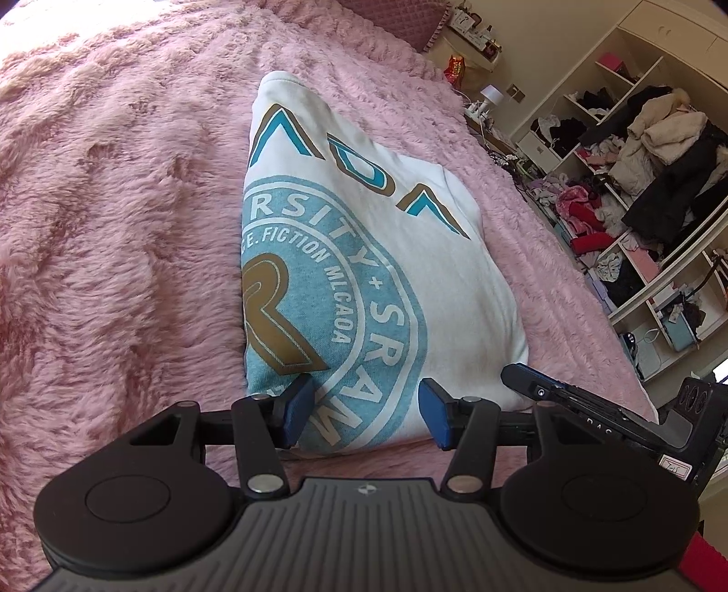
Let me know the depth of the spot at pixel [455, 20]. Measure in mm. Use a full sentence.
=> From the viewpoint of this photo, the spot at pixel [455, 20] is 1427 millimetres away.
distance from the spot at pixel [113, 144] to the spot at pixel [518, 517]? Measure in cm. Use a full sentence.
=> A string stretched from the spot at pixel [113, 144] to the spot at pixel [518, 517] would measure 26.5 centimetres.
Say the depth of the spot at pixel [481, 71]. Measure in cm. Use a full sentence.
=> The spot at pixel [481, 71] appears at a camera distance of 166.3 centimetres.
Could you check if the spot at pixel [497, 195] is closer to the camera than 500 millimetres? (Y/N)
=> N.
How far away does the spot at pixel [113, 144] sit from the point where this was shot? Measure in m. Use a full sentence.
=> The range from the camera to the spot at pixel [113, 144] is 0.158 metres.
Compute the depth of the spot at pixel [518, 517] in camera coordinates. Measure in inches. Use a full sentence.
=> The spot at pixel [518, 517] is at a depth of 1.9 inches.
